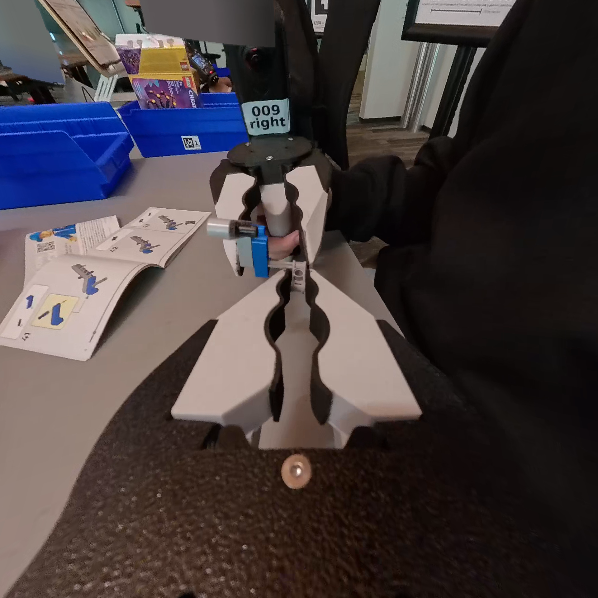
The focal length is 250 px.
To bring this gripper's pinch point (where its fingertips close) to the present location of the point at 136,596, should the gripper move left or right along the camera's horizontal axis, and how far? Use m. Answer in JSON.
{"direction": "left", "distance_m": 0.024}

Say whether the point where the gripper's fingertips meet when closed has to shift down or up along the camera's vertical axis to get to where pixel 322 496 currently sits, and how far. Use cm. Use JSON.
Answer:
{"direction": "down", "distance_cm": 5.1}

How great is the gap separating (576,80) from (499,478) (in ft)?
0.78

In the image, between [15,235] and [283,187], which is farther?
[15,235]

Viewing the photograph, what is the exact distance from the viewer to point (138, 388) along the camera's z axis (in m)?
0.07

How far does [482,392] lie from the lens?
175mm

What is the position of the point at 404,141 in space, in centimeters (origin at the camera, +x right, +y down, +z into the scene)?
(127.5, -190.2, 302.5)

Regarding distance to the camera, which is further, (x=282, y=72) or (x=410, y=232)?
(x=410, y=232)

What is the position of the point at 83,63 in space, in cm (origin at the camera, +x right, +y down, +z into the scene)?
(-259.5, -283.9, 302.7)

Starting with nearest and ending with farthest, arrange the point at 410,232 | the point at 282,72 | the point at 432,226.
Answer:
the point at 282,72 < the point at 432,226 < the point at 410,232

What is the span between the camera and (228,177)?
0.660 ft

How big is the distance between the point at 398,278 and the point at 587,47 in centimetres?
19.7

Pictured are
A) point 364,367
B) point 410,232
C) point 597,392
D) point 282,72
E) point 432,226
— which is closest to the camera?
point 364,367

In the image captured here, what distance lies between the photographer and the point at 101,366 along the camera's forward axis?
21.2cm

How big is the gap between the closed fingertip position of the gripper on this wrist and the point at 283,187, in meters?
0.11

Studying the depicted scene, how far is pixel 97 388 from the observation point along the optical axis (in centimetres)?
19.9

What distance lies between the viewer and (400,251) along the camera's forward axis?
0.32 meters

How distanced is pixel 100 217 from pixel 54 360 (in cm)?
26.2

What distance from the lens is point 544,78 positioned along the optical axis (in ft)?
0.57

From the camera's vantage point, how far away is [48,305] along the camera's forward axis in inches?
9.49

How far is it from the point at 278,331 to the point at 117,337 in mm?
203

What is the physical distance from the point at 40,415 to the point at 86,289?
114 millimetres

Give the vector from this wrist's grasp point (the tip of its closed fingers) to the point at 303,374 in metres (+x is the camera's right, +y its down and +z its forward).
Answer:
(0.003, 0.077, 0.053)

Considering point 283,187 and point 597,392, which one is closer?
point 597,392

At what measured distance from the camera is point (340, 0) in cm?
96.8

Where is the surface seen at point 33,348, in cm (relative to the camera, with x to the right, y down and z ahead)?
(-23.7, 4.4, 22.4)

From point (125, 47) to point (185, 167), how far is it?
27.1cm
